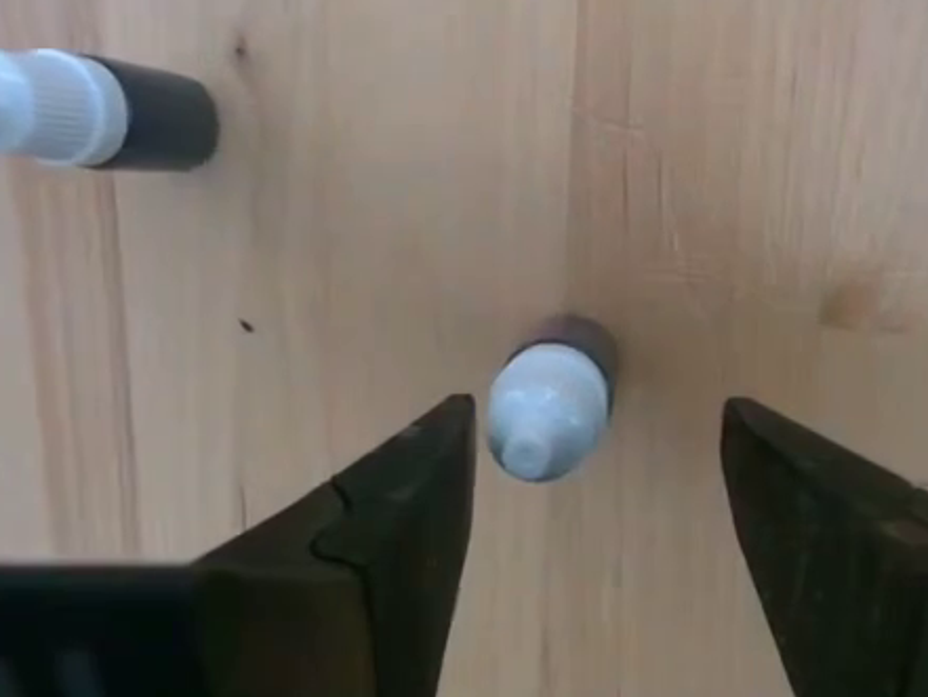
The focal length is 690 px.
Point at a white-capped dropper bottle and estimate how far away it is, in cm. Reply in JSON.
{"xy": [59, 106], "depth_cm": 9.9}
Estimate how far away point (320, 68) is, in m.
0.129
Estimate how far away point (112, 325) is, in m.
0.148
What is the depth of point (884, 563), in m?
0.070
